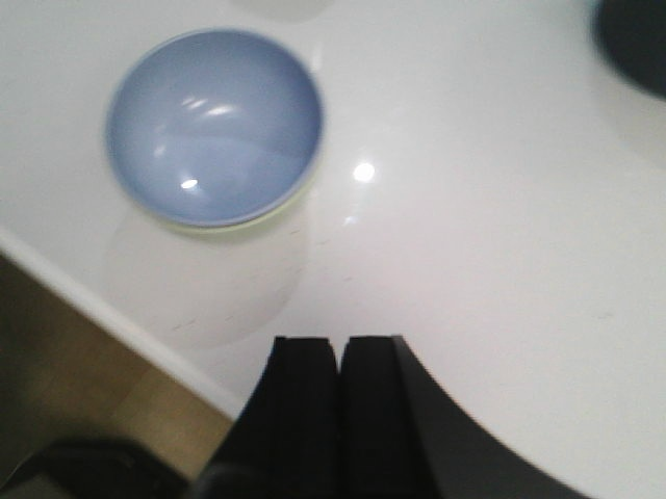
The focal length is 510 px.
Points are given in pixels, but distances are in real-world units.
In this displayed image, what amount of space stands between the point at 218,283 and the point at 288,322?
2.21 inches

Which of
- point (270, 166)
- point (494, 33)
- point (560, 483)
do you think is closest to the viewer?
point (560, 483)

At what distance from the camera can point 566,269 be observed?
1.201ft

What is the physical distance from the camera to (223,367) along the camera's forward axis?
1.068 feet

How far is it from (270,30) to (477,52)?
0.605 ft

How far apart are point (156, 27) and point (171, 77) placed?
0.14m

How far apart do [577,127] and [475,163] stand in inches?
3.79

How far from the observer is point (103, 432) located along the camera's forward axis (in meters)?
1.02

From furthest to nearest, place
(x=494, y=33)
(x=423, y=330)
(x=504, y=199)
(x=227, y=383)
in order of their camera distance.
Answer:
(x=494, y=33)
(x=504, y=199)
(x=423, y=330)
(x=227, y=383)

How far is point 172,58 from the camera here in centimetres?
33.4

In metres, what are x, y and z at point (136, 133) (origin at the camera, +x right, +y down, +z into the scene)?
(-0.126, -0.068, 0.338)

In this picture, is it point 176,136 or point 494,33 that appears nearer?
point 176,136

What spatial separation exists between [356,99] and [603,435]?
0.982 feet

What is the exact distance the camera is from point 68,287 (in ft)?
1.13

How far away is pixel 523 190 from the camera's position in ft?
1.29

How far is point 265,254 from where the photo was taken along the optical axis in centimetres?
36.1

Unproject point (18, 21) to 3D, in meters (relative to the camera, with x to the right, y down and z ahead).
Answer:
(-0.270, -0.188, 0.447)

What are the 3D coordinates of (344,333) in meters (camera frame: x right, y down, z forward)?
(0.010, 0.063, 0.339)

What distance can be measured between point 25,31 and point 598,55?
1.640 feet

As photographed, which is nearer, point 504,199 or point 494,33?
point 504,199

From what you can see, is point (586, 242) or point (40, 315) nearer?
point (586, 242)

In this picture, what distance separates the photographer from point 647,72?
1.391 ft

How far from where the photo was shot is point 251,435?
3.22 inches
